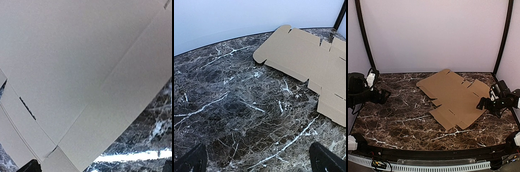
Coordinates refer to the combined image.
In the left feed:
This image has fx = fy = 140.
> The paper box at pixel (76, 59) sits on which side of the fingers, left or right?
left
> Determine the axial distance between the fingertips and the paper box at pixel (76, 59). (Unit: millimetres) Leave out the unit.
139
